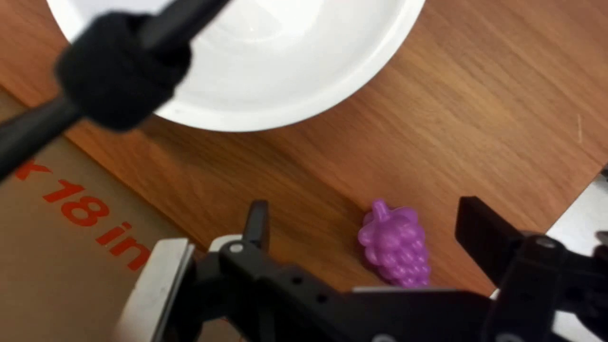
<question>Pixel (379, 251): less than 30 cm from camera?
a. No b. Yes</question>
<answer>b.</answer>
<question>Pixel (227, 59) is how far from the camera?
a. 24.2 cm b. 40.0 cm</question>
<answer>a.</answer>
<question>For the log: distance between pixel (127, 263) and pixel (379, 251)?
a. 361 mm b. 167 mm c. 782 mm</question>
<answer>b.</answer>
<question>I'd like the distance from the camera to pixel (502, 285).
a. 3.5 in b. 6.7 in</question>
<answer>a.</answer>
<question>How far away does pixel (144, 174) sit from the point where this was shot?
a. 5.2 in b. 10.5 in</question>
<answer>b.</answer>
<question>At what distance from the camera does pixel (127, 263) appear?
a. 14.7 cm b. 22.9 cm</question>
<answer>b.</answer>
